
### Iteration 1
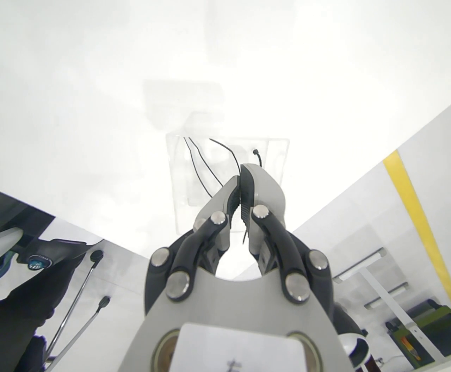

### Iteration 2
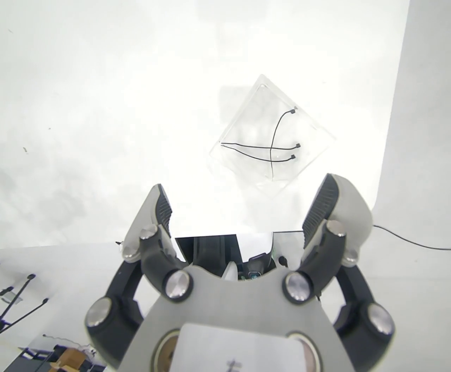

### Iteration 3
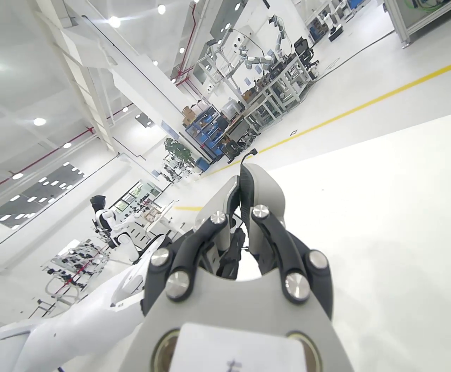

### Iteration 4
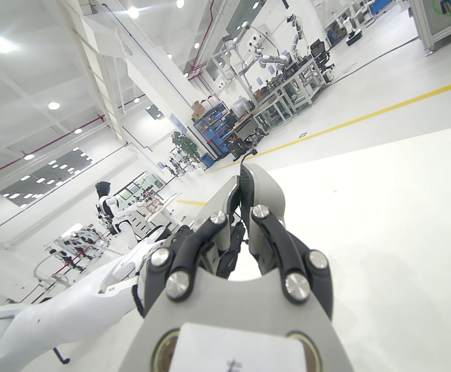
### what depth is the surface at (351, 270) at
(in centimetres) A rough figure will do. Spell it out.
twenty-seven centimetres

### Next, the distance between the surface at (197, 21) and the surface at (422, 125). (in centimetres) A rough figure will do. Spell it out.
six hundred eighty-two centimetres

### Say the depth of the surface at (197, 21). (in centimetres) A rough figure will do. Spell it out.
five hundred twenty-eight centimetres

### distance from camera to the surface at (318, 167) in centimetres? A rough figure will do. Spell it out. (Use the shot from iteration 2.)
twenty centimetres

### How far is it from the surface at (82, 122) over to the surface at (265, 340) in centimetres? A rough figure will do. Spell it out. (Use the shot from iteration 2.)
thirty-one centimetres

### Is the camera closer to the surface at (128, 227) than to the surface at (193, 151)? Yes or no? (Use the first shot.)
no

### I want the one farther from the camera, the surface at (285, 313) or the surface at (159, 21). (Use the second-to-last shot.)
the surface at (159, 21)

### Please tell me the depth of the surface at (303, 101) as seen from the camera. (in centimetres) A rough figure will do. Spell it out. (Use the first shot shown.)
fifteen centimetres

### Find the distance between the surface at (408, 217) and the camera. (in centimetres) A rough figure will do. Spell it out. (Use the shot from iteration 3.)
twenty-seven centimetres

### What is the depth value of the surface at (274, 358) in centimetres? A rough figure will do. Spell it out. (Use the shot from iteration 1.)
four centimetres

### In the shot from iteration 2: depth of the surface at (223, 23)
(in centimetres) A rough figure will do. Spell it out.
fifteen centimetres

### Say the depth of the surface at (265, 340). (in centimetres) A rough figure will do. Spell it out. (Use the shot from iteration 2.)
five centimetres

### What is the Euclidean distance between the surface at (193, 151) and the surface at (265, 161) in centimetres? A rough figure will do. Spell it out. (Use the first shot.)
eight centimetres

